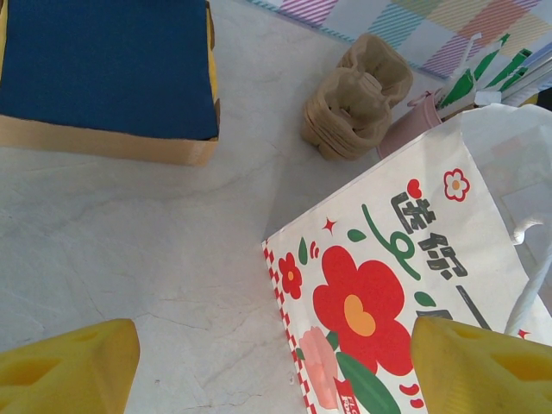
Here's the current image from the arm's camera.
When you look at this picture and think about how far things are from the camera, which would you say is nearer, point (516, 344) or point (334, 194)?
point (516, 344)
When you look at this picture and think about how far things are from the camera, which would you say is nearer, point (496, 286) or point (385, 358)?
point (496, 286)
When you look at this picture and think about how far things are from the camera, which would you say is nearer, point (14, 135) or point (394, 40)?
point (14, 135)
How far away from the viewer does point (179, 342) sit in millimeters? A rough figure will do.
320
